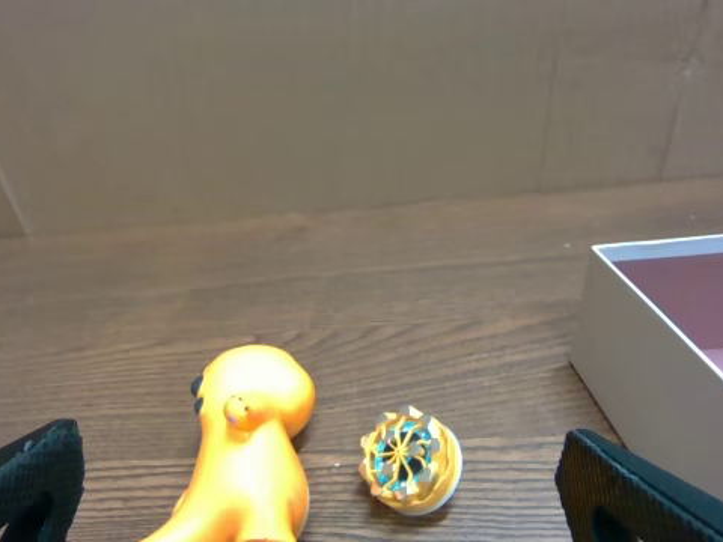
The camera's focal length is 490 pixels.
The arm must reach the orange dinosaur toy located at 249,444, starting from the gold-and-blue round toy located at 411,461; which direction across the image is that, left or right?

left

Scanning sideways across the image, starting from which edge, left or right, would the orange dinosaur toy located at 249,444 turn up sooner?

left

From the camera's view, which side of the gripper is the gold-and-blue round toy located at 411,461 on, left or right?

right

